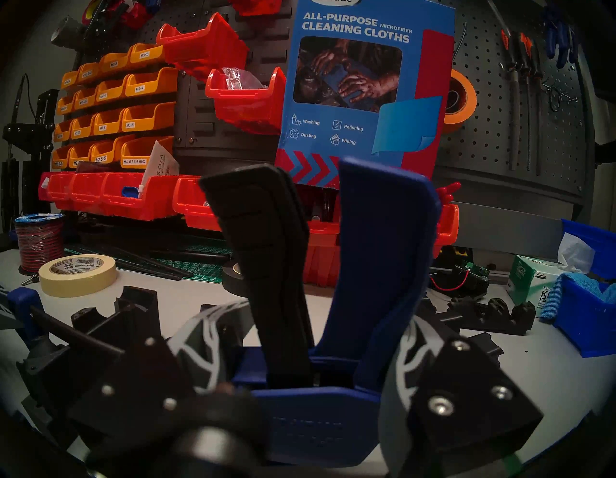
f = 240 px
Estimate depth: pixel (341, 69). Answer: In this image, the depth of pixel (341, 69) is roughly 9.1 inches.
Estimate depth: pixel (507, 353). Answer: In this image, the depth of pixel (507, 353) is roughly 8.7 inches.
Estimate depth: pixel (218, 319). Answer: In this image, the depth of pixel (218, 319) is roughly 3.6 inches.
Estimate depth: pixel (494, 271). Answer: In this image, the depth of pixel (494, 271) is roughly 20.8 inches.
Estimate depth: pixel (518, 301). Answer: In this image, the depth of pixel (518, 301) is roughly 13.3 inches.
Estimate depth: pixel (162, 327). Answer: In this image, the depth of pixel (162, 327) is roughly 9.2 inches.
